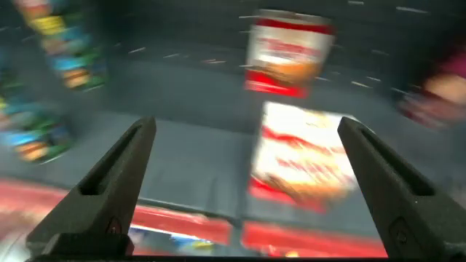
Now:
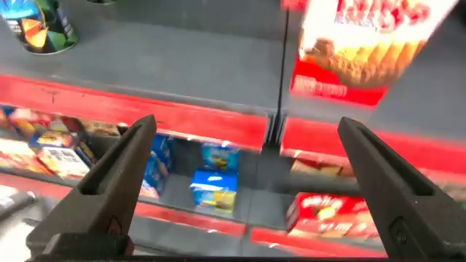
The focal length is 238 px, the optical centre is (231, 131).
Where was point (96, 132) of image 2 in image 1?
hidden
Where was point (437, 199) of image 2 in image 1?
on the gripper
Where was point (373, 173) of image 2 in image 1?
on the gripper
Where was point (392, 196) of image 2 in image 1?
on the gripper
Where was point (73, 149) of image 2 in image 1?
hidden
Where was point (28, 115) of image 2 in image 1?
hidden
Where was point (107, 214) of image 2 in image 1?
on the gripper
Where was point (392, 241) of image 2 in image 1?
on the gripper
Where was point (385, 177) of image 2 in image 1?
on the gripper
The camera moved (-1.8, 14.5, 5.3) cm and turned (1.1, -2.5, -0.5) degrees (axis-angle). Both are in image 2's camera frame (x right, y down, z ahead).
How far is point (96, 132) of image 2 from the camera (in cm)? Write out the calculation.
Same point in image 1: hidden, so can't triangulate
Depth by eye ~ 49.3 cm
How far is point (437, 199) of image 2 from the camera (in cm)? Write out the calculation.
Same point in image 1: it moves with the camera, so can't triangulate
Depth by eye ~ 7.4 cm
